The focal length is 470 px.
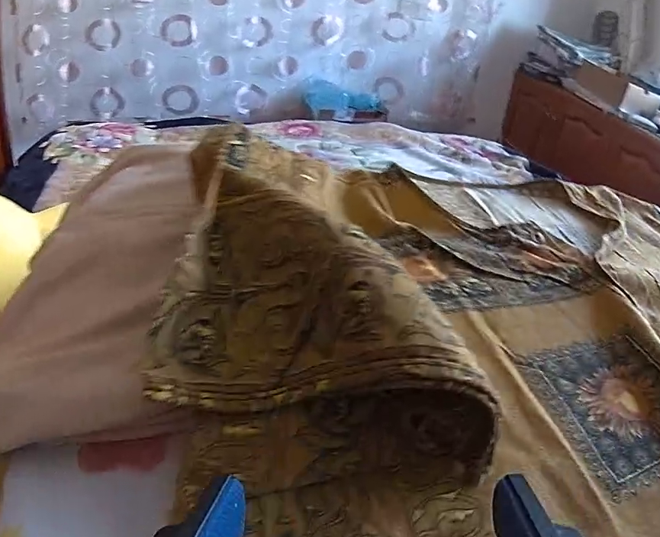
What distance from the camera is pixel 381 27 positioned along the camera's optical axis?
1897 mm

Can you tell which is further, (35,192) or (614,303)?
(35,192)

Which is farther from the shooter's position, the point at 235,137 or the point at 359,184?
the point at 359,184

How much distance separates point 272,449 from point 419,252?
0.630 feet

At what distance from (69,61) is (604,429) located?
216.6cm

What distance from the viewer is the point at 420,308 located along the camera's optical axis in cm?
16.9

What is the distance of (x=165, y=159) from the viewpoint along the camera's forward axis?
1.021ft

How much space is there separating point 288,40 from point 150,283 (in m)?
1.927

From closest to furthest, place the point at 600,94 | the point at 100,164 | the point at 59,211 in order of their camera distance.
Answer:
1. the point at 59,211
2. the point at 100,164
3. the point at 600,94

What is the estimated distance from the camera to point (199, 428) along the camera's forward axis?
161 millimetres

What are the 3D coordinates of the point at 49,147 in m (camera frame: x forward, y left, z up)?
(1.045, 0.721, 0.349)

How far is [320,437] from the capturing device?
0.167m

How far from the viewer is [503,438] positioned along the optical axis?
0.622ft

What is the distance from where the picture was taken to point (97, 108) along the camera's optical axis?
1.803 metres

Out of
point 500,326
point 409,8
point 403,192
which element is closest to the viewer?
point 500,326

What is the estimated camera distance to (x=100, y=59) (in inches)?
66.73

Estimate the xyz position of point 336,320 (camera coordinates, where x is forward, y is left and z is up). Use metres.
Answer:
(0.171, -0.002, -0.019)

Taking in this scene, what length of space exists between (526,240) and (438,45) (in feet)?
6.325

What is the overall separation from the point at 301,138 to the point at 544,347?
114.9cm

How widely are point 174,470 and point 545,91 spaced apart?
2.240 metres

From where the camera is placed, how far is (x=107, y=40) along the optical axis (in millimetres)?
1663

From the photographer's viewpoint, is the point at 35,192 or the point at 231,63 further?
the point at 231,63

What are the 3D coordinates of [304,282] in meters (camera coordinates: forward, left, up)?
(0.181, 0.010, -0.005)
